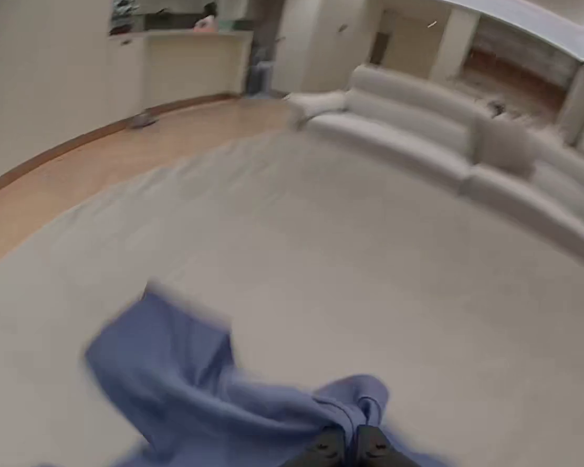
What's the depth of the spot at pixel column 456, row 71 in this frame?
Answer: around 4.468 meters
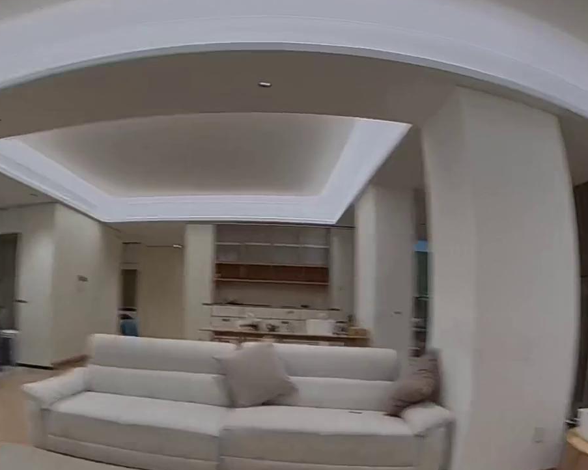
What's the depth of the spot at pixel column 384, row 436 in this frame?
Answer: around 1.796 meters
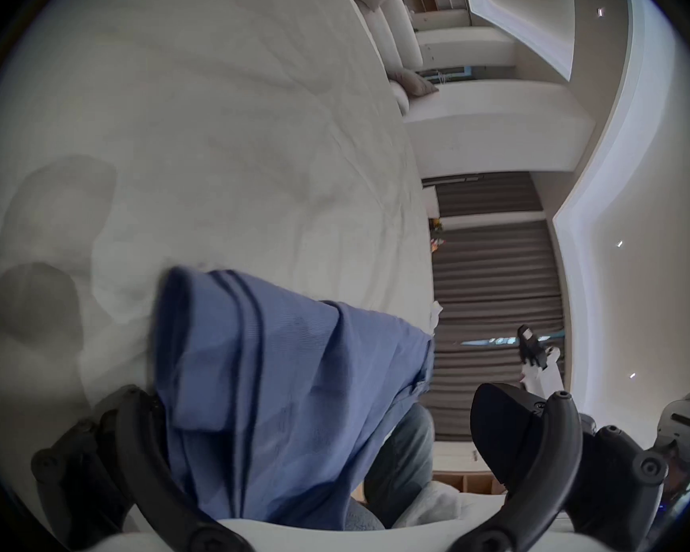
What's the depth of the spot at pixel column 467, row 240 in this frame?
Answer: around 3.148 meters
